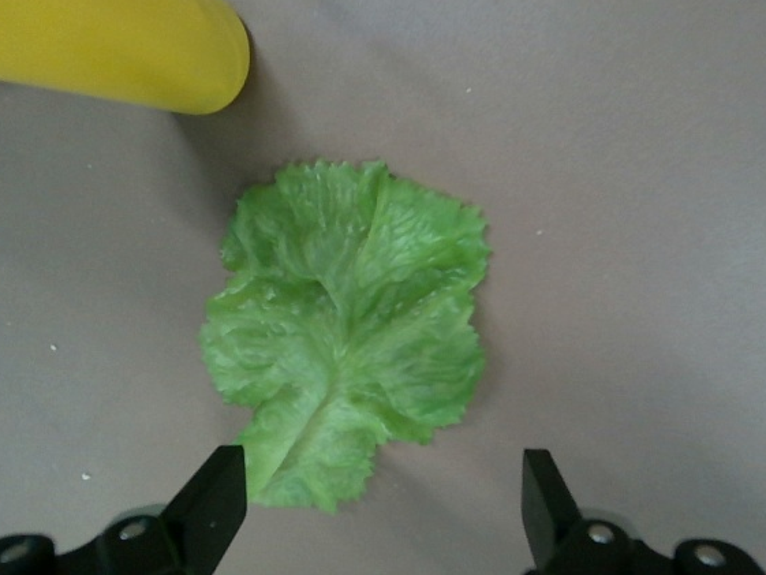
<question>In the frame, is the crinkly green lettuce leaf to the right or to the left of the yellow mustard bottle?</question>
<answer>Right.</answer>
<question>The yellow mustard bottle stays put while the crinkly green lettuce leaf is moved to it. Is that move closer to the camera or farther from the camera?</question>
<answer>Closer.</answer>
<question>Based on this camera view, which vertical direction (up or down) moves the gripper away from the yellow mustard bottle?</question>
<answer>Down.</answer>
